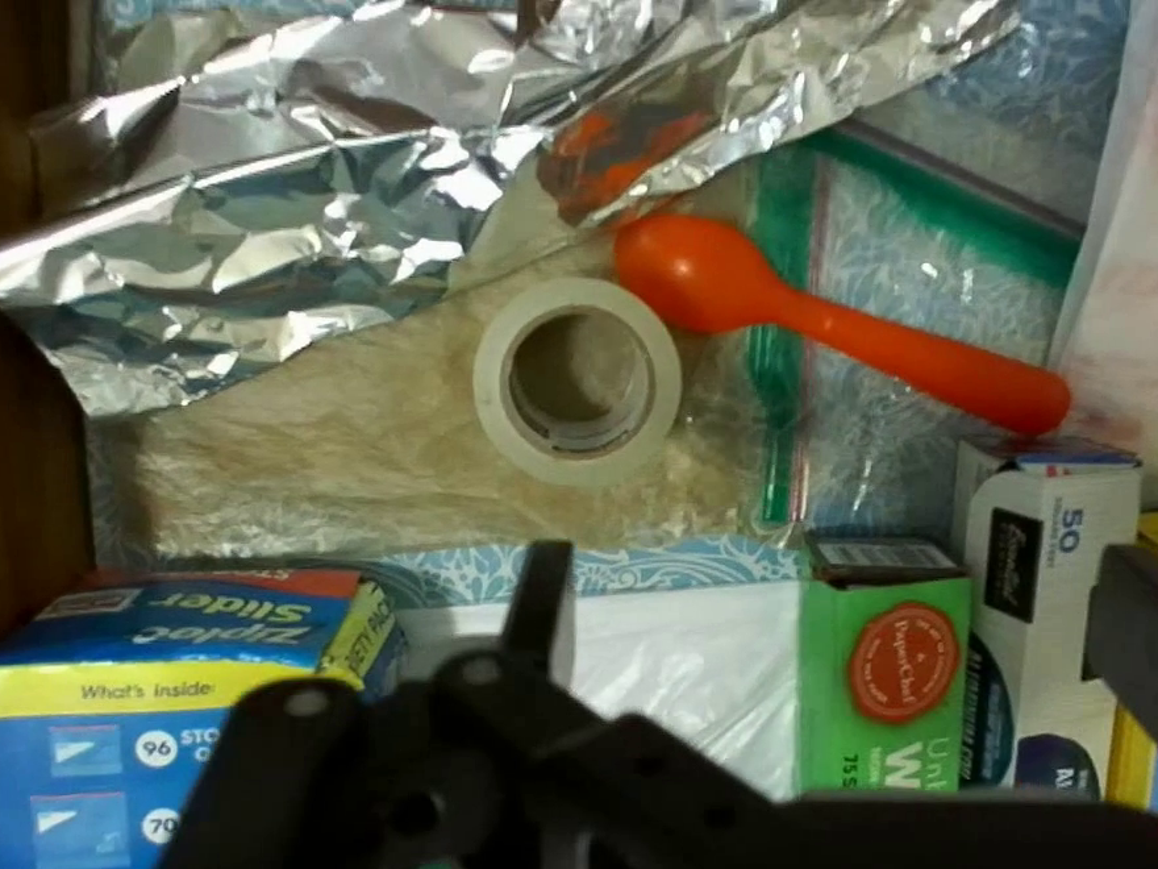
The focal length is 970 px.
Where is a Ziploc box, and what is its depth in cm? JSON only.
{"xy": [99, 695], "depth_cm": 26.0}
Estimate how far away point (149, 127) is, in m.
0.29
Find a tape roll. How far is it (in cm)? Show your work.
Pixel: (584, 452)
Endpoints: (577, 278), (577, 485)
Size in pixels = 485 - 278 = 207 px
Actual size: about 5.8 cm
Distance = focal length * actual size / size in pixels = 970 * 5.8 / 207 = 27.2 cm
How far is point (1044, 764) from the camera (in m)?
0.29
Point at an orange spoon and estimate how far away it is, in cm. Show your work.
Pixel: (690, 265)
Endpoints: (616, 248), (1068, 390)
Size in pixels = sqrt((1068 - 616)^2 + (390 - 248)^2) = 474 px
Actual size: about 15.6 cm
Distance = focal length * actual size / size in pixels = 970 * 15.6 / 474 = 31.9 cm
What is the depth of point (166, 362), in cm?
29.1
